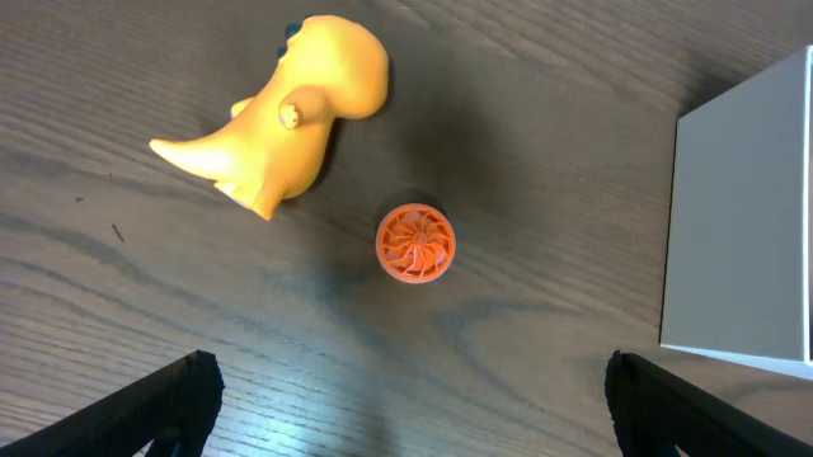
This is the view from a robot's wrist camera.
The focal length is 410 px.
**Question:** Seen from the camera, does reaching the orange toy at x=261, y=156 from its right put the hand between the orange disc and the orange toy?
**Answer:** yes

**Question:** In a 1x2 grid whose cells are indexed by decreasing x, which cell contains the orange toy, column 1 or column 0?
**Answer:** column 1

